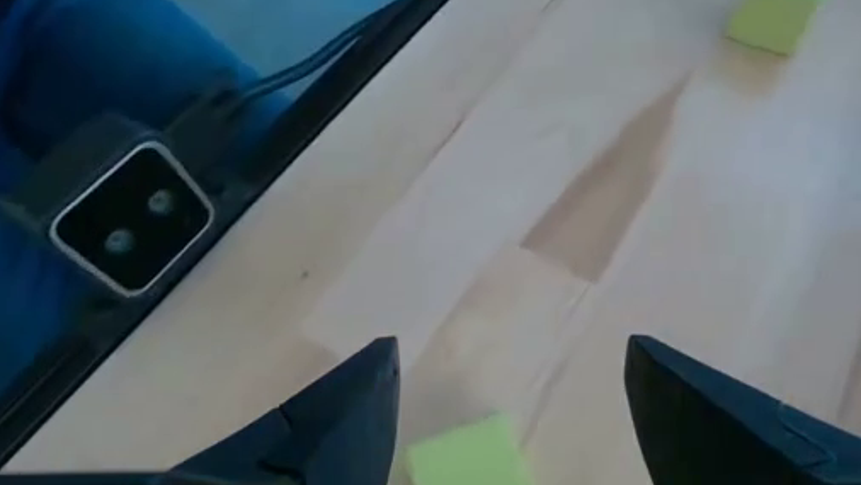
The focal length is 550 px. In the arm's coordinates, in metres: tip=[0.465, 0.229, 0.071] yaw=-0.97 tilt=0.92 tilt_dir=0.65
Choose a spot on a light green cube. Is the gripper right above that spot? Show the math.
Light green cube: at (470, 480)
Spot straight below the gripper: (515, 444)
Error right in the picture ≈ -0.013 m
Error up in the picture ≈ -0.010 m
Picture right, in the arm's axes = (cos(yaw), sin(yaw)) = (cos(-0.97), sin(-0.97)) = (0.565, -0.825)
Picture up, in the arm's axes = (-sin(yaw), cos(yaw)) = (0.825, 0.565)
Move = error right * picture right + error up * picture up = -0.013 * (0.565, -0.825) + (-0.010) * (0.825, 0.565) = (-0.016, 0.005) m
Target = tip + move = (0.465, 0.229) + (-0.016, 0.005) = (0.449, 0.234) m
Distance to move = sqrt((-0.016)^2 + 0.005^2) = 0.017 m
Lined up (within 0.02 m)? 0.017 < 0.02, so yes
